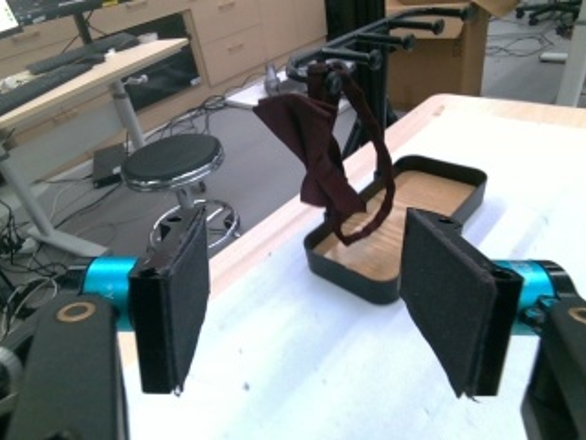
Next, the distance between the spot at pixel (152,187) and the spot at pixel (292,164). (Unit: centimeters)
90
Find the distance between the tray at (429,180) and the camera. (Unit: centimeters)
46
